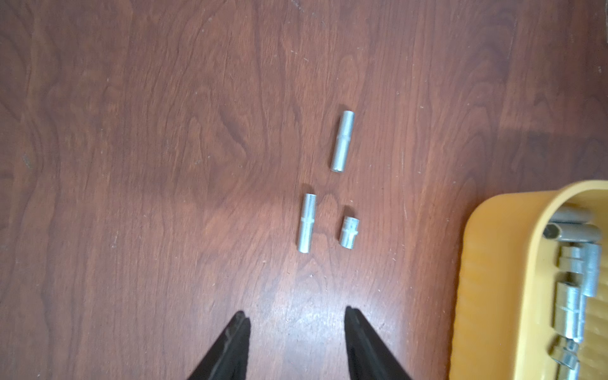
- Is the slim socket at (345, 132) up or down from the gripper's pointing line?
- You'd move up.
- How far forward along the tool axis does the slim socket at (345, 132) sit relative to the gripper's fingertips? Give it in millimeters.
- Still 118 mm.
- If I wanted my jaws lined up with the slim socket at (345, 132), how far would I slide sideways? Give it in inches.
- Probably 1.5 in right.
